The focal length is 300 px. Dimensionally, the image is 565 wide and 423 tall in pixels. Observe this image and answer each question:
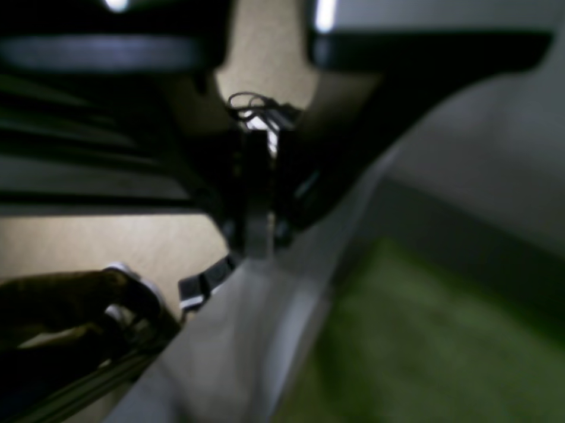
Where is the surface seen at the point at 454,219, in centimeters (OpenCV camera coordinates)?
(7.6, 0.4, 14.3)

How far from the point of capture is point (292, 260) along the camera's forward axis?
168 millimetres

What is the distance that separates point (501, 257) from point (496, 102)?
6.5 cm

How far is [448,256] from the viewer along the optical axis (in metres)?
0.144

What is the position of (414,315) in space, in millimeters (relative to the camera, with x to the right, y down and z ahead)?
(59, 47, 145)

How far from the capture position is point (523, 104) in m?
0.137

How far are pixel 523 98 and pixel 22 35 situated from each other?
167 millimetres

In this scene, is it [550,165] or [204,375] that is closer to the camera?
[550,165]

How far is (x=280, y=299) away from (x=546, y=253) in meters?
0.117

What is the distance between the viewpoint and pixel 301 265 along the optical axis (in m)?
0.166

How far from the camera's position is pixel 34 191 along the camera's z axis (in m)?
0.152

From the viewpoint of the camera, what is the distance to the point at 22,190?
147 mm

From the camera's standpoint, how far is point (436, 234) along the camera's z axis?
0.145m

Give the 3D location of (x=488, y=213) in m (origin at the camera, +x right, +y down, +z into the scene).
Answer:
(0.087, 0.001, 0.139)

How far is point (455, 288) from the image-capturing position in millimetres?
141

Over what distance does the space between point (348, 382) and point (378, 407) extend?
0.015 metres

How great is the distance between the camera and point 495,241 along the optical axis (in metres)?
0.139

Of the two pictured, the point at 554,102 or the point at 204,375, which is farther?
the point at 204,375

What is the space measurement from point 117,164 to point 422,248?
0.168 meters

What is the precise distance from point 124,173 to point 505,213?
194 mm
